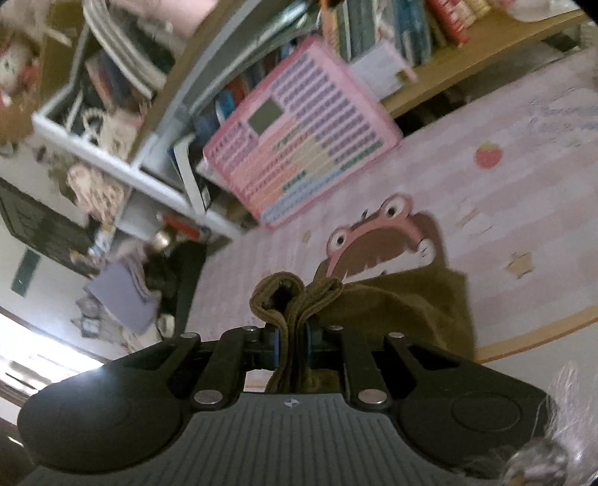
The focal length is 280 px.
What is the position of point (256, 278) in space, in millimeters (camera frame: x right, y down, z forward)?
(-61, 56, 529)

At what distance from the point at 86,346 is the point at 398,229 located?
2.74 meters

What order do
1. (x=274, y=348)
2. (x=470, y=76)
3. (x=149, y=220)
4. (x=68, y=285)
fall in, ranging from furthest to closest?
(x=68, y=285) > (x=149, y=220) > (x=470, y=76) > (x=274, y=348)

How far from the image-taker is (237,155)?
1.591 ft

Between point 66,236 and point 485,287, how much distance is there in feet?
7.57

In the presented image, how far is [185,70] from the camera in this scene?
1.239 ft

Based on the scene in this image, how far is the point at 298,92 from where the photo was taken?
38.2 centimetres

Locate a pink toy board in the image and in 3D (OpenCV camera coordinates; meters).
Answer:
(303, 138), at (0.023, -0.177, 0.422)

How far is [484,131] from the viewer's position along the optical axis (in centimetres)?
26.1

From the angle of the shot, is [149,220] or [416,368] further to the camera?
[149,220]

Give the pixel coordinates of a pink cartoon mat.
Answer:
[504, 208]

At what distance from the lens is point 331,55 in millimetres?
329

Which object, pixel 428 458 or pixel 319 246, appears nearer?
pixel 428 458

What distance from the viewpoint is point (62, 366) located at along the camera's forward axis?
2068mm

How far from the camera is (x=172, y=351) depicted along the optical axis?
0.07m

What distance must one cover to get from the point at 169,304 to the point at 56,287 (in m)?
2.19

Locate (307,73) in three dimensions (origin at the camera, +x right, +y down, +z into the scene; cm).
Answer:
(2.8, -26.4, 35.8)

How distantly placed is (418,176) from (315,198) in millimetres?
193

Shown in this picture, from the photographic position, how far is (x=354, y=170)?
42.0 cm
